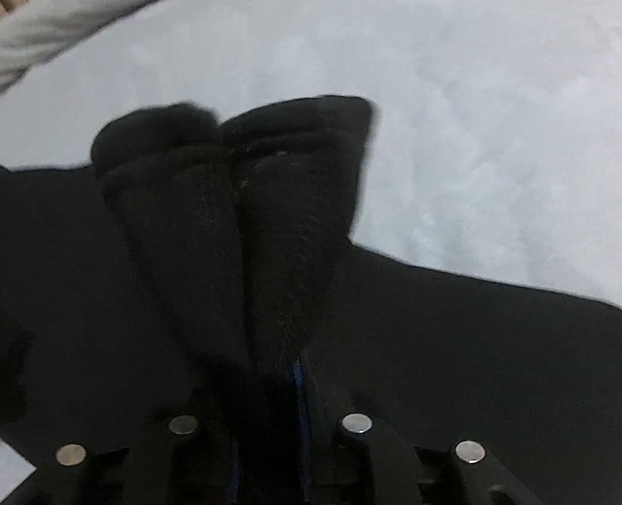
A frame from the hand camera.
For this image, determine the depth of point (205, 461). Give it in m. Roughly is fine. -> 0.07
For this image, determine the depth of point (273, 357). Give it in m. Roughly is fine. -> 0.11
For this image, determine the depth of point (486, 276). Give it in m. Roughly is fine. -> 0.19
For this image, determine the depth of point (131, 25). Give it in m. Roughly is fine. -> 0.42
For this image, determine the depth of point (204, 448). Give it in m. Roughly is fine. -> 0.07
For this image, determine the depth of point (73, 185). Give it in m. Roughly is fine. -> 0.23
